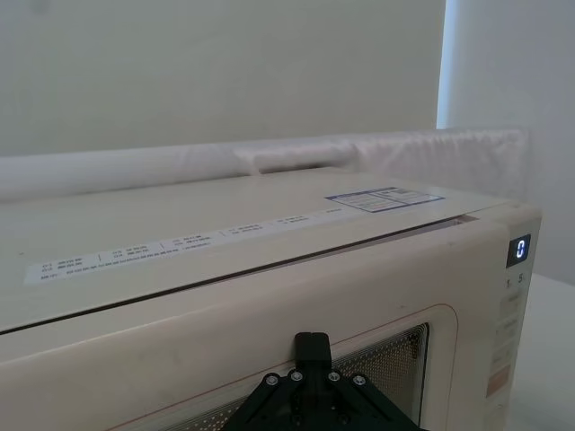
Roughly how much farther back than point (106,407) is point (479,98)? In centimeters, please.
roughly 71.3 cm
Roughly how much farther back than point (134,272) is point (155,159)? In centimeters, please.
roughly 22.4 cm
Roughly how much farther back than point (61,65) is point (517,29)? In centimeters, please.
roughly 35.6 cm
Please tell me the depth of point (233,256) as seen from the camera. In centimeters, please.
roughly 19.9 cm
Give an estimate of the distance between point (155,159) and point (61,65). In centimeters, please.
roughly 16.8 cm
